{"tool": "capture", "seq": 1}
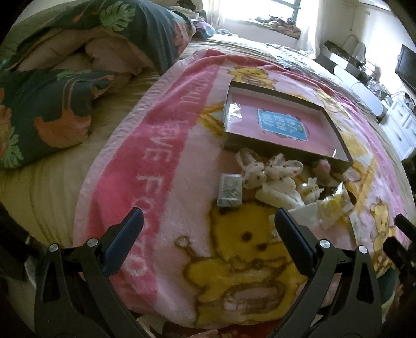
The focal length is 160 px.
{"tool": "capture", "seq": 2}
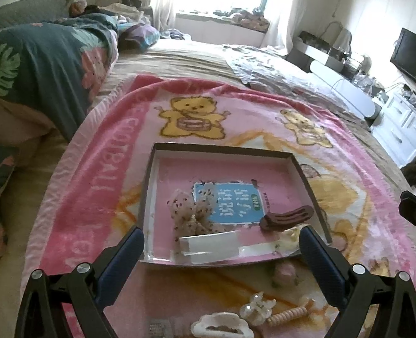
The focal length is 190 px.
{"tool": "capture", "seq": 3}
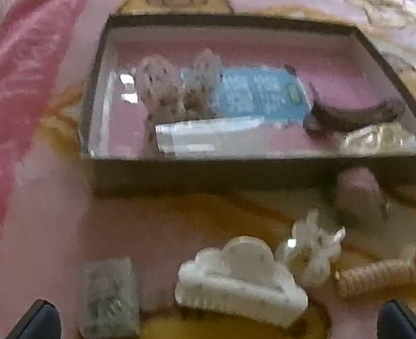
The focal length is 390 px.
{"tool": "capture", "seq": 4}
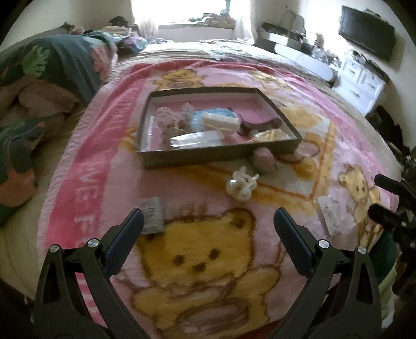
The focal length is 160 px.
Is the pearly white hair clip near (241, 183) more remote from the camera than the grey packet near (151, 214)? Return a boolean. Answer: True
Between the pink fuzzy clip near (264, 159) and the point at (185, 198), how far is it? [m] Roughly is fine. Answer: 0.13 metres
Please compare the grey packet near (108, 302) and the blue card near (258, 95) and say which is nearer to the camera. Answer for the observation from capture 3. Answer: The grey packet
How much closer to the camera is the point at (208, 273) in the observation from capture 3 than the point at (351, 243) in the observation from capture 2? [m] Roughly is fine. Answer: 0.08 metres
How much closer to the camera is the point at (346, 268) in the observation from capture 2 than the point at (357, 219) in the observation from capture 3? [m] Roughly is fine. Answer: 0.22 metres
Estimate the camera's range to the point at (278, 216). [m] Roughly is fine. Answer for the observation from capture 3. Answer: 0.28 metres
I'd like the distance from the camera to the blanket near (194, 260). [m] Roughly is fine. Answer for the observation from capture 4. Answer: 0.16 metres
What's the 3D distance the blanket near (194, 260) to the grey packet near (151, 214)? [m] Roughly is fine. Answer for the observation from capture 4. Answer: 0.08 metres
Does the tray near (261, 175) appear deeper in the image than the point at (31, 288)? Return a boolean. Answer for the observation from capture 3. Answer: True
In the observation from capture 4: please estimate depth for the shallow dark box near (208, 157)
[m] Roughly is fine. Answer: 0.26 metres
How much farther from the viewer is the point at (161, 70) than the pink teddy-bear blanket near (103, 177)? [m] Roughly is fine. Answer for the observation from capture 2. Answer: 0.42 metres
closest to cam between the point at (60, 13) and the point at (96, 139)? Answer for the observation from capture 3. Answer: The point at (96, 139)
